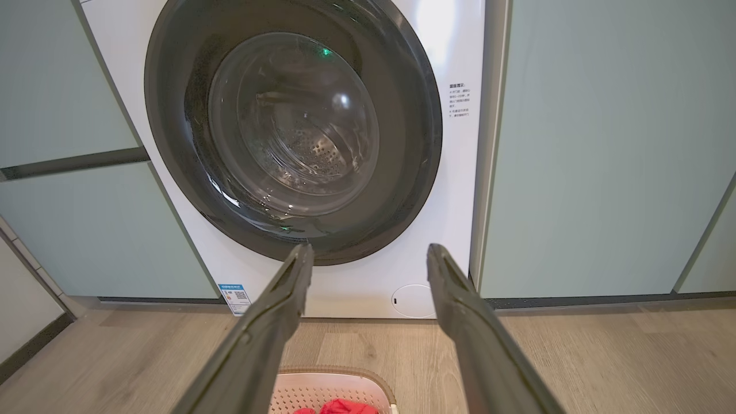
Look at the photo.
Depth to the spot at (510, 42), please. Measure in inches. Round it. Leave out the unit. 16
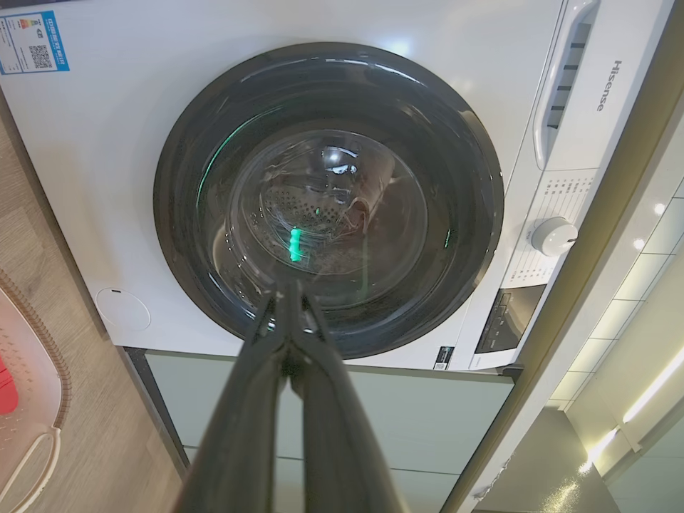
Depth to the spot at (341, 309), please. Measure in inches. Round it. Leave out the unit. 23
